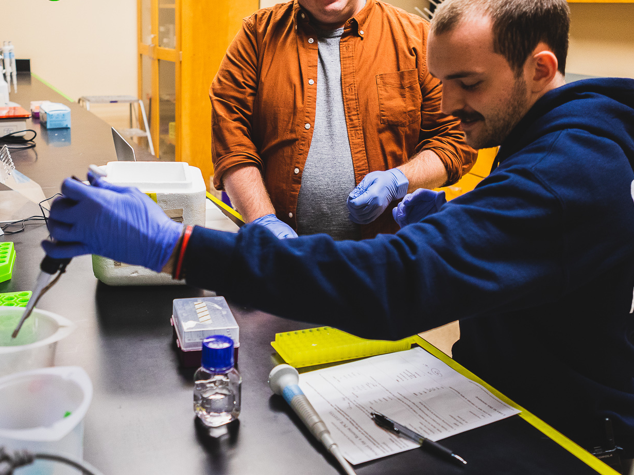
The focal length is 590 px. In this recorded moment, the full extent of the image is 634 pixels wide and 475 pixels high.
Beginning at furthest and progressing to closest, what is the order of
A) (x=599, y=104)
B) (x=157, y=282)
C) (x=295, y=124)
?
1. (x=295, y=124)
2. (x=157, y=282)
3. (x=599, y=104)

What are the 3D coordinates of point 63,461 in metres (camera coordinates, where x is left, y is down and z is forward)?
(0.24, 0.21, 0.55)

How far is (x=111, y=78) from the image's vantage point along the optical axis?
5.19 m

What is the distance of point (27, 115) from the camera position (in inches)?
114

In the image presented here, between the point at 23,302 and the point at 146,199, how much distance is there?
1.40 ft

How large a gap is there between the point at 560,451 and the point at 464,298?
29cm

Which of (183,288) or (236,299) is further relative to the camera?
(183,288)

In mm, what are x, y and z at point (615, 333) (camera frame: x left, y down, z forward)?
(-519, 167, 1112)

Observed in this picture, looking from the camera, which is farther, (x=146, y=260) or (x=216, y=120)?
(x=216, y=120)

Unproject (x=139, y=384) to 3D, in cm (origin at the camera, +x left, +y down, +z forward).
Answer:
(31, 25, 101)

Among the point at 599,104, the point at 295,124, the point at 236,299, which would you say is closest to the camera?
the point at 236,299

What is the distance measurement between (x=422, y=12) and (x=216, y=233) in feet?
12.9

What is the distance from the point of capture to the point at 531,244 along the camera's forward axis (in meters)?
0.95

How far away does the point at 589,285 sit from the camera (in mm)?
1094

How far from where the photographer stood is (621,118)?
1.07 m

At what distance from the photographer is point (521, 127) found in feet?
3.78

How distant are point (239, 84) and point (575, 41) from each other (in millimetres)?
2543

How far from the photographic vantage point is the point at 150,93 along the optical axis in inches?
192

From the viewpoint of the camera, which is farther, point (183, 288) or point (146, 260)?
point (183, 288)

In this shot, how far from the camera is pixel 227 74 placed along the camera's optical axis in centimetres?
196

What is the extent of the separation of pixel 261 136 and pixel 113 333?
103 cm

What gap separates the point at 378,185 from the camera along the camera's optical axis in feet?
5.74

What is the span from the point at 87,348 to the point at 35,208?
854mm
